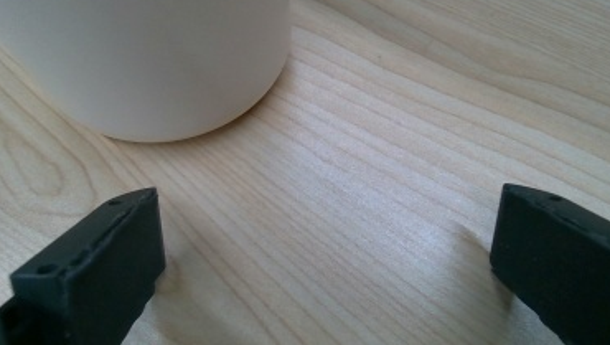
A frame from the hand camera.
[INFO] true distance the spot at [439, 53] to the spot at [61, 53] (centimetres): 12.0
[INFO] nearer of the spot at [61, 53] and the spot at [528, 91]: spot at [61, 53]
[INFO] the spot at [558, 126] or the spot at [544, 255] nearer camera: spot at [544, 255]
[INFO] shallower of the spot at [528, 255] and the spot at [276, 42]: spot at [528, 255]
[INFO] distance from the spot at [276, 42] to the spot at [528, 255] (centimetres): 7.8
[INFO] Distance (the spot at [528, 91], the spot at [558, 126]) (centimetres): 1.6
